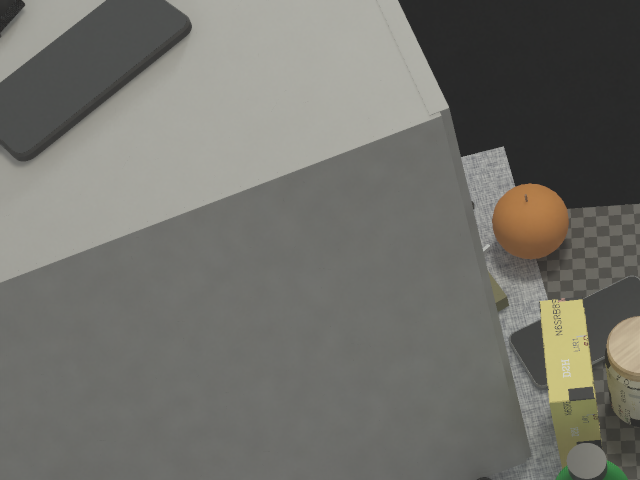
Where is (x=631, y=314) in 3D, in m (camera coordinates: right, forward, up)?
(0.307, 1.259, -0.073)

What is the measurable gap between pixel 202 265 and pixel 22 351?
0.455ft

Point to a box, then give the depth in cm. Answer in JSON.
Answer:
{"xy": [569, 374], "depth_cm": 105.8}

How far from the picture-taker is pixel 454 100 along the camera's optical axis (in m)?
1.668

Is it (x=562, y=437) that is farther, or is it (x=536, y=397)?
(x=536, y=397)

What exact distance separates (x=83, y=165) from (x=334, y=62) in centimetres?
18.1

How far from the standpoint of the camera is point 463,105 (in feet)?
5.496

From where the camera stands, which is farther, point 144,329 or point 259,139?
point 144,329

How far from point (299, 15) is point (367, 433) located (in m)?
0.380

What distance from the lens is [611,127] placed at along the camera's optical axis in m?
1.687

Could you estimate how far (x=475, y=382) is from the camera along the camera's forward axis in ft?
3.498

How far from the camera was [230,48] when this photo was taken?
34.67 inches

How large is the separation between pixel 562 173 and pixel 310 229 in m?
0.989

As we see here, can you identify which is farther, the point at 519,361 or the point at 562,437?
the point at 519,361

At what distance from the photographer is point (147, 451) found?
1010 millimetres

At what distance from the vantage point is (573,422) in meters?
1.075

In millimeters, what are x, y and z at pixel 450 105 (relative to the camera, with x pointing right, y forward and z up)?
(171, 1677, 177)

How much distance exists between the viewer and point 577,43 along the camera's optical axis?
5.127ft
